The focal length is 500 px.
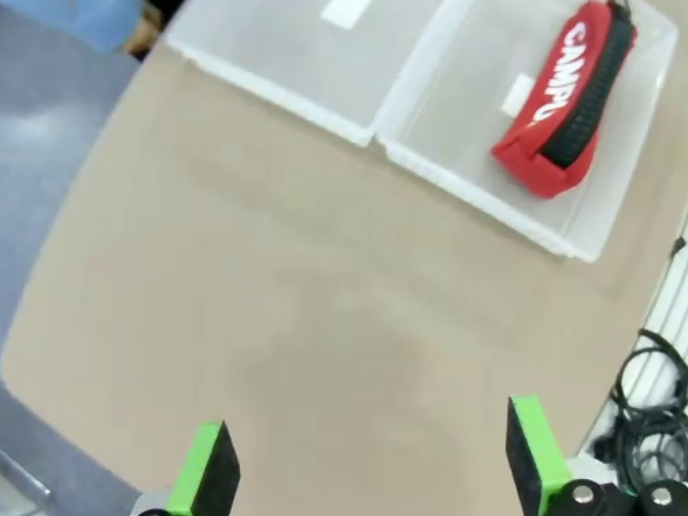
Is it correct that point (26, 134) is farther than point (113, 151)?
Yes

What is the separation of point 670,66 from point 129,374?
27.58 inches

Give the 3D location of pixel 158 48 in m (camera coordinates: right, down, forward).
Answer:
(-0.202, -0.232, 0.488)

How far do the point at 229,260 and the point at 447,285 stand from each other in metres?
0.209

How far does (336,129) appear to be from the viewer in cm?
44.8

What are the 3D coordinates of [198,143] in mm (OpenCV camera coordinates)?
(-146, -117, 479)

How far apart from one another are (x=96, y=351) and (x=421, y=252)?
34.6cm

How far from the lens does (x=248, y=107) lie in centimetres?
48.0

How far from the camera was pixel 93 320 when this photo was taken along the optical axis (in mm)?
471

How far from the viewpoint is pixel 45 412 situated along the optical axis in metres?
0.465

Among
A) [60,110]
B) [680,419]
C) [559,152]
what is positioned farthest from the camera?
[60,110]

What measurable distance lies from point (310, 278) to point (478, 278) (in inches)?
6.32

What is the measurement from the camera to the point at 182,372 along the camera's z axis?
46.5 cm

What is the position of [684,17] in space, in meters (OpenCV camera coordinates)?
(0.434, -0.313, 0.476)

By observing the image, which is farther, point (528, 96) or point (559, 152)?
point (528, 96)

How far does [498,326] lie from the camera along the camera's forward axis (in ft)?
1.508

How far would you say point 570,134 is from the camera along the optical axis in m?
0.370

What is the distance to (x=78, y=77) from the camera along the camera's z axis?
1455mm

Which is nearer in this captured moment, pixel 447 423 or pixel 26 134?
pixel 447 423

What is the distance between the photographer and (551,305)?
460 millimetres

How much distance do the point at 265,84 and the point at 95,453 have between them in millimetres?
415

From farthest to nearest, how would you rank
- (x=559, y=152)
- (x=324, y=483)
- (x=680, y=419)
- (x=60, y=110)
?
(x=60, y=110) → (x=680, y=419) → (x=324, y=483) → (x=559, y=152)

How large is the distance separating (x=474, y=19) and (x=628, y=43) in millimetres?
169
